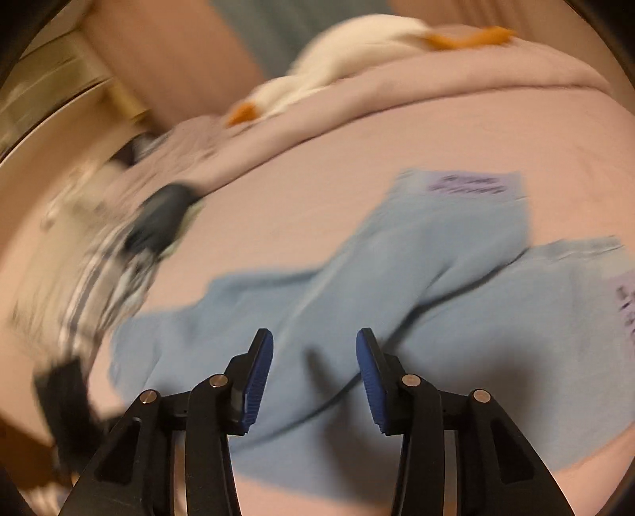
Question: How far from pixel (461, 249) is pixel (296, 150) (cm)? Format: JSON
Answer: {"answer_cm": 44.5}

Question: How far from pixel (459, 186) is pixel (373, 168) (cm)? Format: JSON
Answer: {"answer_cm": 12.9}

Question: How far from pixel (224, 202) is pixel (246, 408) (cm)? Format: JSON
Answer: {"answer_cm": 52.9}

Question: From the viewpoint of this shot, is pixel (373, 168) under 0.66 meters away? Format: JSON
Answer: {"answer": true}

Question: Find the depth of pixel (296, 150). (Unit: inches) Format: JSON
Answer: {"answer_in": 19.2}

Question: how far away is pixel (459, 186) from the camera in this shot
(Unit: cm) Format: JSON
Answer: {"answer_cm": 19.7}

